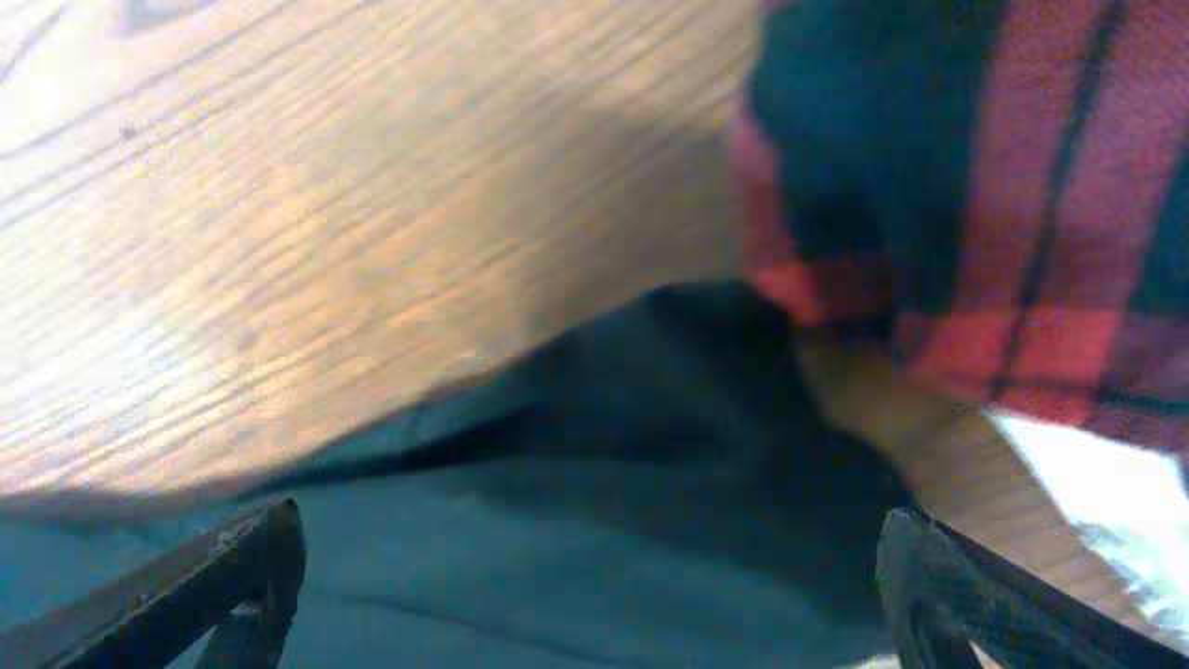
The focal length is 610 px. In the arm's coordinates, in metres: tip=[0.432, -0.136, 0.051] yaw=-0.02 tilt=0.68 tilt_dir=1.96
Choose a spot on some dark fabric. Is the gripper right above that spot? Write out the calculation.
Dark fabric: at (959, 136)
Spot straight below the gripper: (643, 523)
Error right in the picture: about 0.060 m
Error up in the picture: about 0.064 m
Picture right, in the arm's axes = (cos(yaw), sin(yaw)) = (cos(-0.02), sin(-0.02)) = (1.000, -0.020)
Picture up, in the arm's axes = (-sin(yaw), cos(yaw)) = (0.020, 1.000)
Move = error right * picture right + error up * picture up = 0.060 * (1.000, -0.020) + 0.064 * (0.020, 1.000) = (0.061, 0.063) m
New position = tip + move = (0.432, -0.136) + (0.061, 0.063) = (0.493, -0.073) m
Distance to move = sqrt(0.061^2 + 0.063^2) = 0.088 m
Lined up (within 0.02 m)? 0.088 >= 0.02, so no
